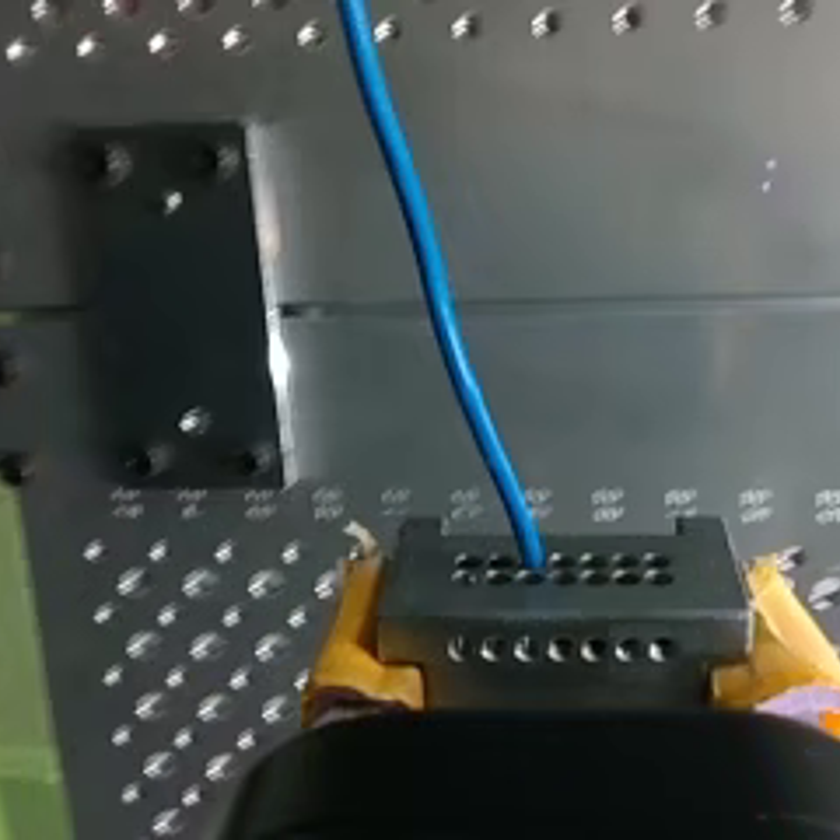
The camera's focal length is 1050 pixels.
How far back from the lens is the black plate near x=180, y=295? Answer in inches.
about 11.2 inches
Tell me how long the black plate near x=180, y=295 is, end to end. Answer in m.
about 0.097 metres
